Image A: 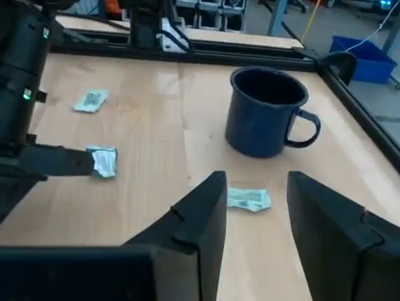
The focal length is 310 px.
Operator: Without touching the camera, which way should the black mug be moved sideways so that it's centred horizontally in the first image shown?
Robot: Left.
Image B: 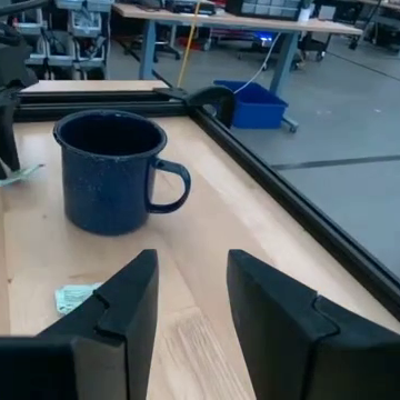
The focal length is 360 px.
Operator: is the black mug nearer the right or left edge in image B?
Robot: Left.
